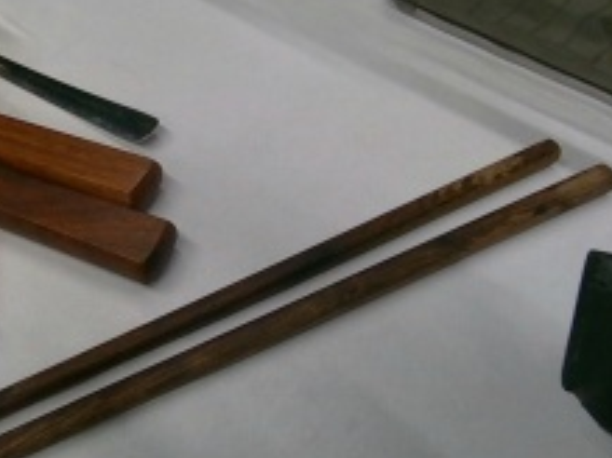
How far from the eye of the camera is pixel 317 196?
163mm

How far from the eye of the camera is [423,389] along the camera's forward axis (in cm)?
13.4

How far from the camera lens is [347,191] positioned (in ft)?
0.541

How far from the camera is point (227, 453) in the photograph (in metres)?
0.122

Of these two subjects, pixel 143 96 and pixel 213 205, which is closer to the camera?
pixel 213 205

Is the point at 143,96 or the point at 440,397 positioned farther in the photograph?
the point at 143,96

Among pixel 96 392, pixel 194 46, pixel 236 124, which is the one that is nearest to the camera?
pixel 96 392

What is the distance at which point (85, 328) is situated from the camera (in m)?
0.137

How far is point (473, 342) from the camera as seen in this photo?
14.1 centimetres

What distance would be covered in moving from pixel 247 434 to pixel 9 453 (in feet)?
0.162

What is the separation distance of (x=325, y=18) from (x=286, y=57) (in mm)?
25

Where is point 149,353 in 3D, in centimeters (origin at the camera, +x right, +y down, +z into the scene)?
(-3.5, 2.8, 13.4)

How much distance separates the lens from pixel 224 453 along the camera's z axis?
122mm

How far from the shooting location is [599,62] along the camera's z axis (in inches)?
7.21

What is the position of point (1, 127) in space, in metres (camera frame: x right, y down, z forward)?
(-0.086, -0.029, 0.160)

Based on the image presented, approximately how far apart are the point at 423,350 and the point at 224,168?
71 mm

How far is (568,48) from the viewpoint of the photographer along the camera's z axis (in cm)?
18.5

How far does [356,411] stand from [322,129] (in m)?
0.083

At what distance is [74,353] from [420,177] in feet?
0.328

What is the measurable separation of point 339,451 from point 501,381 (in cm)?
3.8

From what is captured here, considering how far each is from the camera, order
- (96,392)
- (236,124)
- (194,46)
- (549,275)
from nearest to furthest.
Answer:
1. (96,392)
2. (549,275)
3. (236,124)
4. (194,46)

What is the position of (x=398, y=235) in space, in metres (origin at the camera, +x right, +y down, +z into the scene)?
(0.022, 0.002, 0.158)

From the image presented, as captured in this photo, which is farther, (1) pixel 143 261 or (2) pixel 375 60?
(2) pixel 375 60
